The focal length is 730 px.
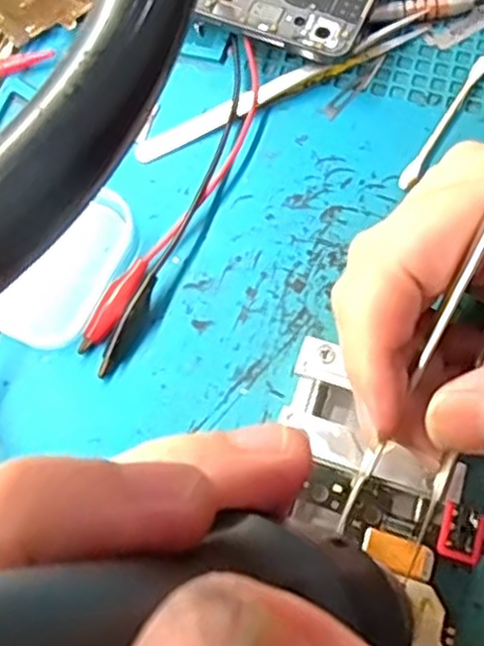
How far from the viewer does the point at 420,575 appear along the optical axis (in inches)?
8.53

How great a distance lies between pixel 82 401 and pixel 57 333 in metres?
0.026

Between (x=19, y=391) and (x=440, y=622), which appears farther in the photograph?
(x=19, y=391)

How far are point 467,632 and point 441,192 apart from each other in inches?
5.48

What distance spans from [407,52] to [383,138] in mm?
45

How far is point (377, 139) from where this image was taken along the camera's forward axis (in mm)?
289

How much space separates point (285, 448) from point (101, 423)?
158mm

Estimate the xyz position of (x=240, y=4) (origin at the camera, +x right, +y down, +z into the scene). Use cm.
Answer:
(-0.1, -13.5, 29.7)

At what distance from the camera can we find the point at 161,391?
0.268 m

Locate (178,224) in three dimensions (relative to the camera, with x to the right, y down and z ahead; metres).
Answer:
(-0.025, -0.038, 0.281)

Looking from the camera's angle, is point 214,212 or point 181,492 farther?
point 214,212

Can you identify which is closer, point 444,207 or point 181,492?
point 181,492

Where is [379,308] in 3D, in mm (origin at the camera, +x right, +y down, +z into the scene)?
(33, -4, 176)

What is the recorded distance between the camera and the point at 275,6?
29.4 cm

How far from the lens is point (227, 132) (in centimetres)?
29.3

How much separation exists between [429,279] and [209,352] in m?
0.114

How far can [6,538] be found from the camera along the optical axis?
0.085 metres

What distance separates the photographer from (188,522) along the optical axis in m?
0.094

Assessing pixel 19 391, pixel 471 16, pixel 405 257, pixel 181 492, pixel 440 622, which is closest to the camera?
pixel 181 492

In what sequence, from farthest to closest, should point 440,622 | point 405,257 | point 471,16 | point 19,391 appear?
point 471,16
point 19,391
point 440,622
point 405,257

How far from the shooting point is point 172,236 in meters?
0.280

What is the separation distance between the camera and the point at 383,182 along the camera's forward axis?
28.3cm

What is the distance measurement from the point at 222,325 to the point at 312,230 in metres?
0.050
